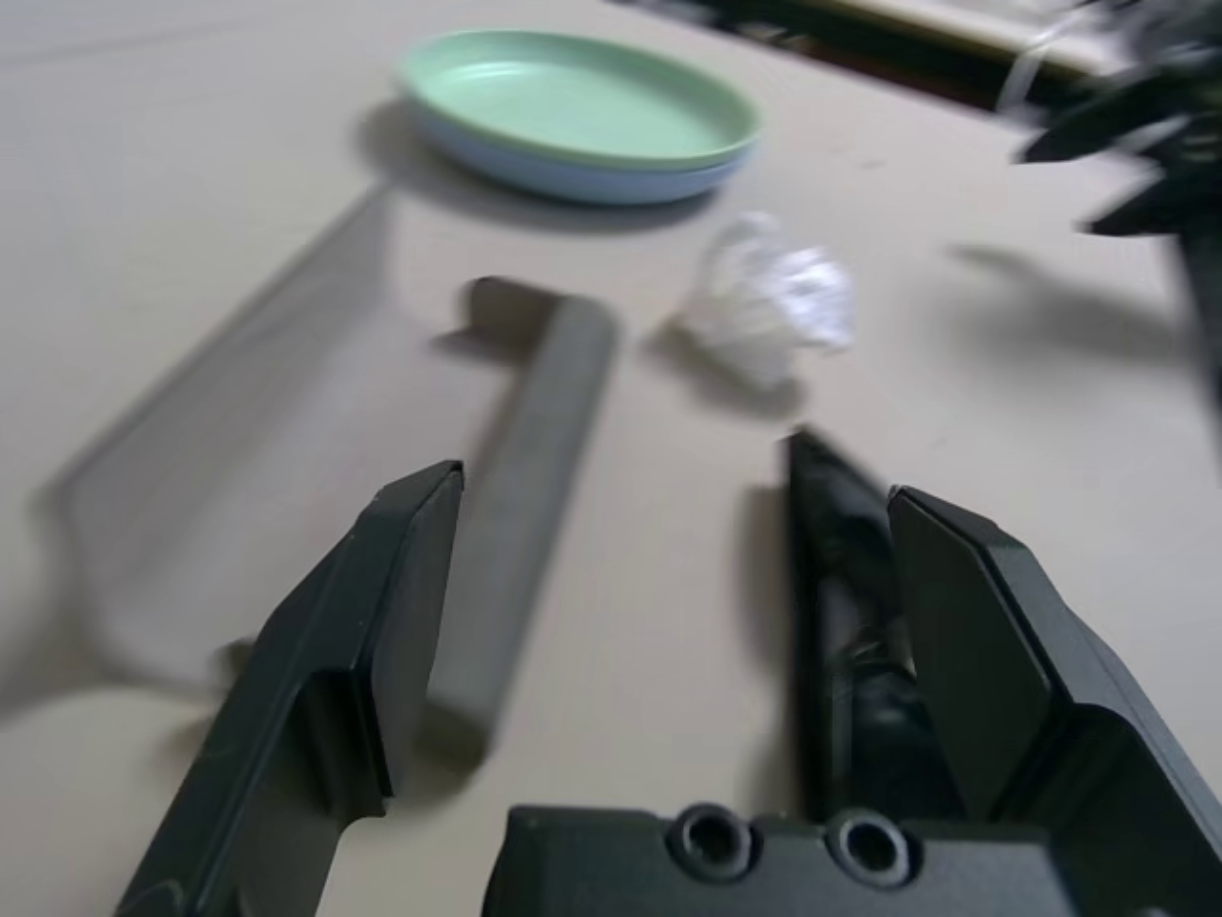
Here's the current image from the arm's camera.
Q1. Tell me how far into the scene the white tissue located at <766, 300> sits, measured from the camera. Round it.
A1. 27 cm.

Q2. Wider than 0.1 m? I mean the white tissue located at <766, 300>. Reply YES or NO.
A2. NO.

